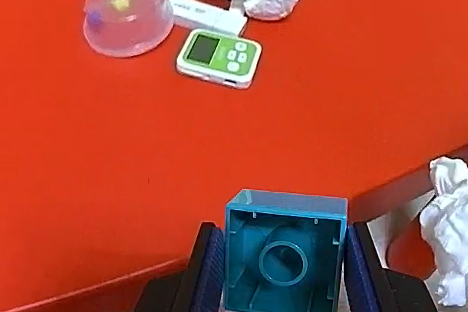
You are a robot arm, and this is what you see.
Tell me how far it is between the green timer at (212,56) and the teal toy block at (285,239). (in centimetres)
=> 18.6 cm.
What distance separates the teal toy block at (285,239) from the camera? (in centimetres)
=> 11.8 cm.
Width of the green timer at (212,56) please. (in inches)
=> 1.9 in.
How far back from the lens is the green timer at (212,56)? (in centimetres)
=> 28.4 cm.
